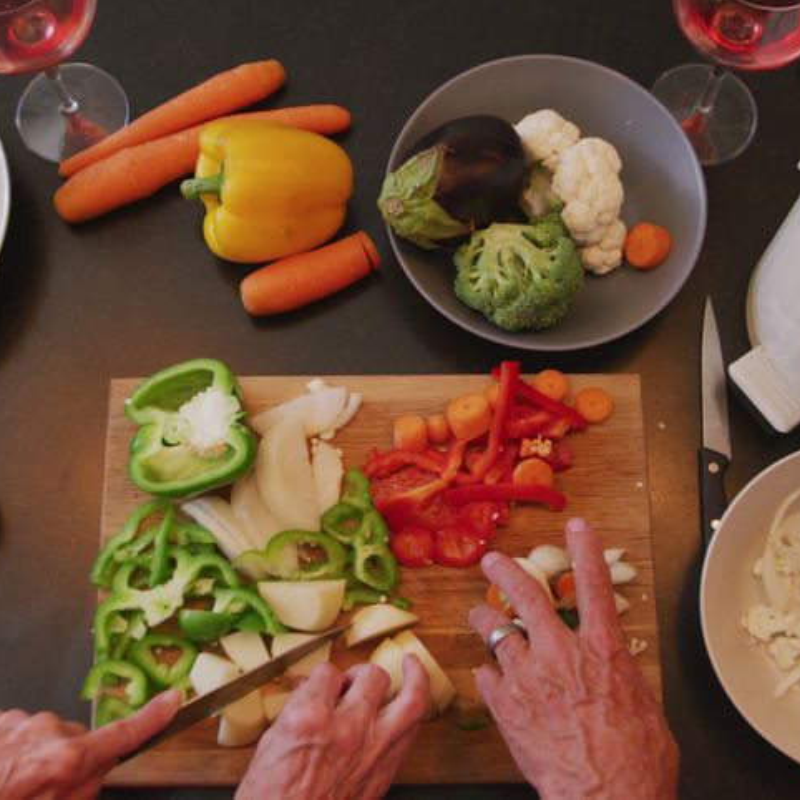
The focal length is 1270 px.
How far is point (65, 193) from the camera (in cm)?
86.7
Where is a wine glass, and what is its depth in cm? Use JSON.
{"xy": [744, 12], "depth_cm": 76.3}
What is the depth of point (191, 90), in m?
0.90
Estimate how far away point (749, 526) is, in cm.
75.0
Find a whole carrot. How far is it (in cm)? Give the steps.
Location: (173, 161)
Edges: (53, 204), (341, 107)
Size in the image = sqrt((341 - 53)**2 + (204 - 107)**2) = 304 px
True size ~ 20.7 cm
Distance from the camera = focal length * true size / size in the image = 1270 * 20.7 / 304 = 86.5 cm
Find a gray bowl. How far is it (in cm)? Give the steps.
Location: (639, 173)
Edges: (503, 58), (644, 321)
Size in the image = sqrt((644 - 503)**2 + (321 - 58)**2) = 298 px
True size ~ 19.6 cm
Distance from the camera = focal length * true size / size in the image = 1270 * 19.6 / 298 = 83.5 cm
